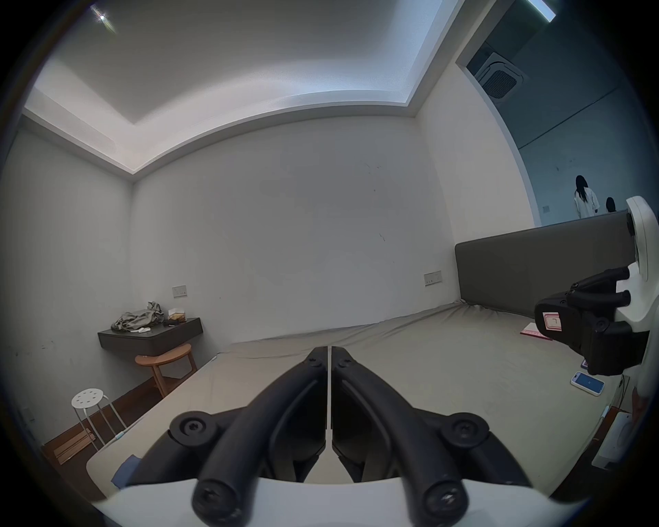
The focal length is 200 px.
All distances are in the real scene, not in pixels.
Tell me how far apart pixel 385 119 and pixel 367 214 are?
1068 millimetres

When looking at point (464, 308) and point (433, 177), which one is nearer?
point (464, 308)

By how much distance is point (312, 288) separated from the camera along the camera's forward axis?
4.786 feet

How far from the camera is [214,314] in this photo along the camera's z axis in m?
1.43

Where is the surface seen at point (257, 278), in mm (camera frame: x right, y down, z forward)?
(-564, 105, 1444)

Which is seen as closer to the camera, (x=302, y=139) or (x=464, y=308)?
(x=464, y=308)

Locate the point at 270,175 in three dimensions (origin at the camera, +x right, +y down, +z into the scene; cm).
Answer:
(-49.2, -73.5, 146.5)

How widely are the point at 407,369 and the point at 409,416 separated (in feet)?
2.79

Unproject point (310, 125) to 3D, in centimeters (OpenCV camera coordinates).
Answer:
(-18.4, -127.5, 149.7)

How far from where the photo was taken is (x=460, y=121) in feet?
3.31

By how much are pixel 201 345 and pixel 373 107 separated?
8.834 feet

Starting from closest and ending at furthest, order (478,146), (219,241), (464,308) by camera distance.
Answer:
(478,146), (464,308), (219,241)

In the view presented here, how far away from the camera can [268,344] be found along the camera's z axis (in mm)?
1319

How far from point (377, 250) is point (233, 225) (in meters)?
1.17

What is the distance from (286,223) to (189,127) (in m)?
1.55

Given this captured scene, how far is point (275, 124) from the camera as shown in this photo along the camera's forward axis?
1463mm

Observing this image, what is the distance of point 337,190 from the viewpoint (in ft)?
4.88

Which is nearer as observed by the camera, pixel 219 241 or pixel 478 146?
pixel 478 146

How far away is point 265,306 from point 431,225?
4.998ft

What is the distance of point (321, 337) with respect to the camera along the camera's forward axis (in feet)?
4.34

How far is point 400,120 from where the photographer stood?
1.54 meters

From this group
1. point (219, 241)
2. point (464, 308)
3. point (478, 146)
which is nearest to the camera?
point (478, 146)

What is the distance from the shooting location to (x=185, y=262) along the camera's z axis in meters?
1.42
